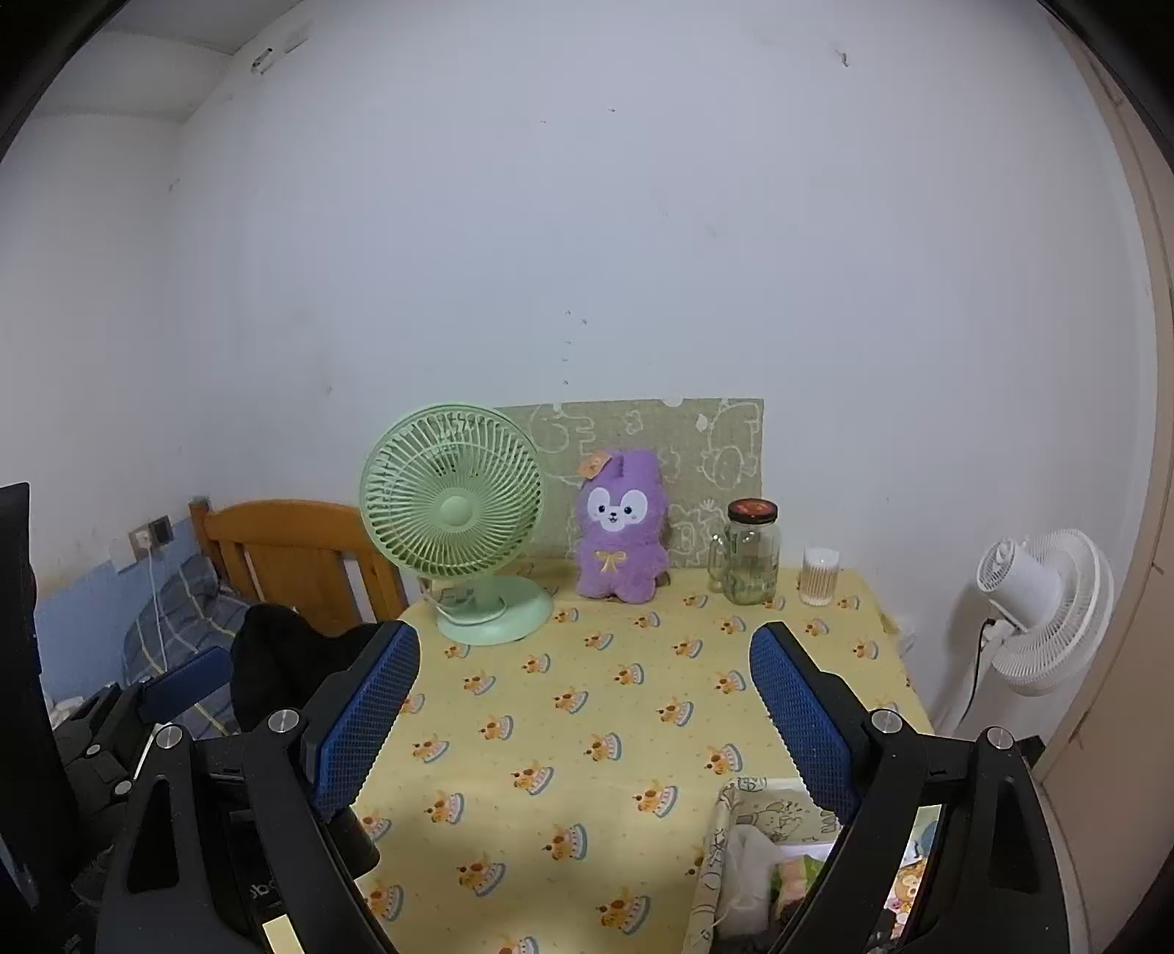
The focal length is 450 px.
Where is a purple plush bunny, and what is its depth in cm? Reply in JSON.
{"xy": [621, 505], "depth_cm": 65.0}
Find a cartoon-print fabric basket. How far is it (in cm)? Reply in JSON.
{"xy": [776, 806], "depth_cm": 23.6}
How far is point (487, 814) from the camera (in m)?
0.326
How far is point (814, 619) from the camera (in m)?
0.552
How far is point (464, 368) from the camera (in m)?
0.719
